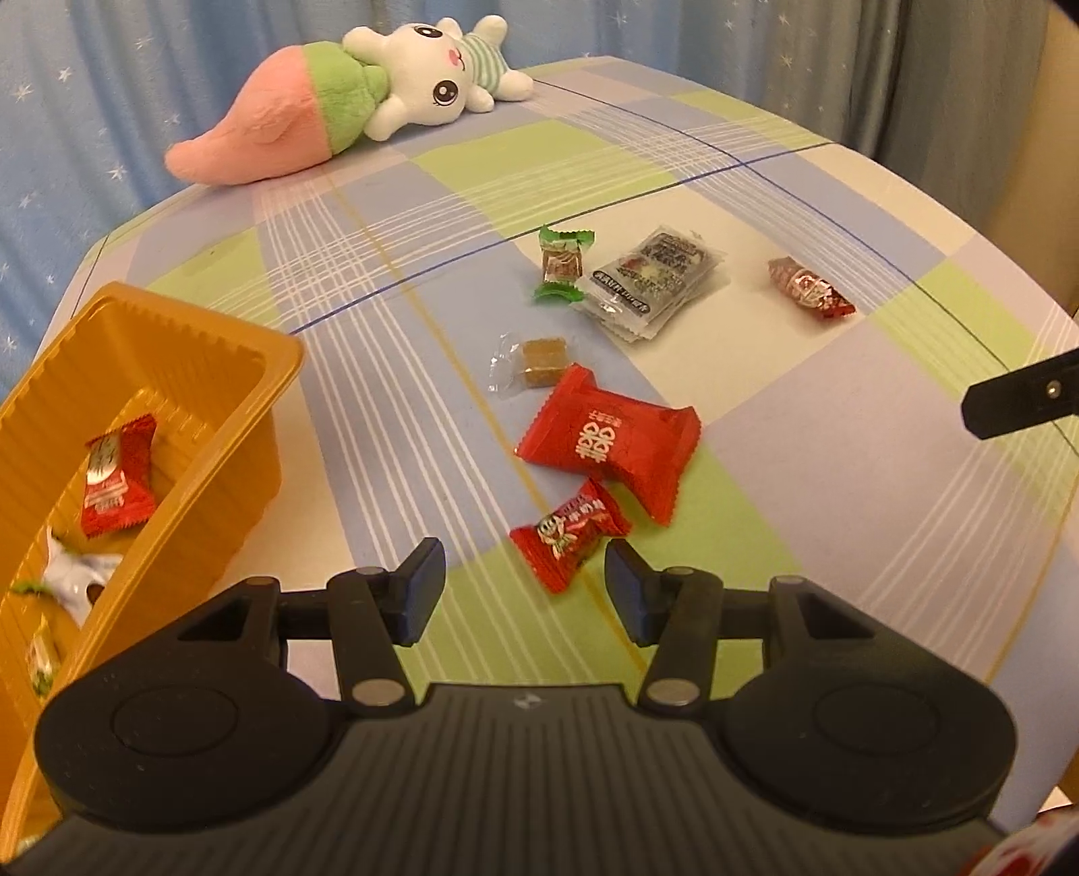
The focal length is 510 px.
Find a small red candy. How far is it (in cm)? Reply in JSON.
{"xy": [568, 534], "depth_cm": 16.8}
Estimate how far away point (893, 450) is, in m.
0.188
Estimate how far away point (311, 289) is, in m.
0.290
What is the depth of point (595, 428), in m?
0.184
